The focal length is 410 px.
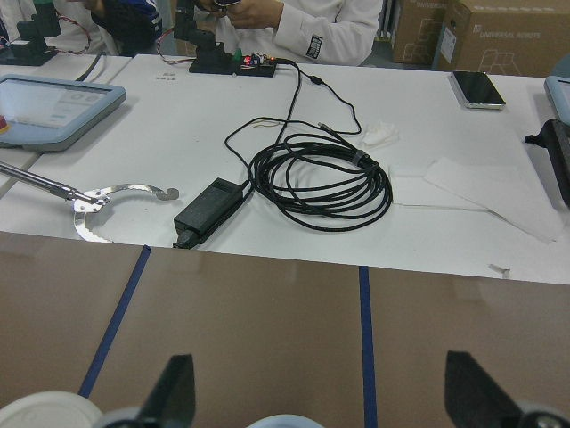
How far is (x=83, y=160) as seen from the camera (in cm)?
70.8

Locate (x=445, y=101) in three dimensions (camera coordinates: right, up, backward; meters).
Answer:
(0.335, 0.238, -0.873)

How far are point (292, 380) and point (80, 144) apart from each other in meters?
0.61

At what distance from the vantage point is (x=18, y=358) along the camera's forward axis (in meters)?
0.37

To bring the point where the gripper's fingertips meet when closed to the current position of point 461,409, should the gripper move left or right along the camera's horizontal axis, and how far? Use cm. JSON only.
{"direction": "right", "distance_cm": 4.4}

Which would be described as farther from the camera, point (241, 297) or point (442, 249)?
point (442, 249)

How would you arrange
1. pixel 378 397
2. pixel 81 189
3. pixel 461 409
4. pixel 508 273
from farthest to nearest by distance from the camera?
pixel 81 189 > pixel 508 273 > pixel 378 397 > pixel 461 409

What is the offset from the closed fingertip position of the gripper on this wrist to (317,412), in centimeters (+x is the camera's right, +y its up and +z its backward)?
(1.3, -10.4, -17.7)

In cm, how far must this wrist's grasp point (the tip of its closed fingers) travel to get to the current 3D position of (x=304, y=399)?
20.8

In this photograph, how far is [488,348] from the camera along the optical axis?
0.38 m

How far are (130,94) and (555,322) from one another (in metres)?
0.84

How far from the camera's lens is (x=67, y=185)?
0.62 metres

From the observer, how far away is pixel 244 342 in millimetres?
381

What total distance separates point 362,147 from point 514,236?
0.29 meters

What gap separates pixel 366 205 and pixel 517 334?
28.7 cm

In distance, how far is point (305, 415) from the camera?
335 mm

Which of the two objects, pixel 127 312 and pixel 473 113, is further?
pixel 473 113

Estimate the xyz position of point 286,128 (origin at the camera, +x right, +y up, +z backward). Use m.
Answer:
(-0.001, 0.163, -0.792)

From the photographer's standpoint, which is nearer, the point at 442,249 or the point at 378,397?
the point at 378,397

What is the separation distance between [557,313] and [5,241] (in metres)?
0.59

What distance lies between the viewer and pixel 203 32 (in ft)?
3.08

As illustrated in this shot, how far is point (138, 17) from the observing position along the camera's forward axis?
1.26 metres

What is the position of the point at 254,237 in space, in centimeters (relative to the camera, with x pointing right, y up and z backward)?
(-4.6, -3.3, -58.3)

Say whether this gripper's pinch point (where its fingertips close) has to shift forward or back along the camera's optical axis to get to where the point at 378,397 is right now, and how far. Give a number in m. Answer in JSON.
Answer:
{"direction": "forward", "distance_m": 0.186}

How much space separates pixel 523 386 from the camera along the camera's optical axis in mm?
354

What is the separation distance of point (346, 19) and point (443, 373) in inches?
41.73

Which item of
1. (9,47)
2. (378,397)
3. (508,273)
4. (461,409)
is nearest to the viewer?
(461,409)
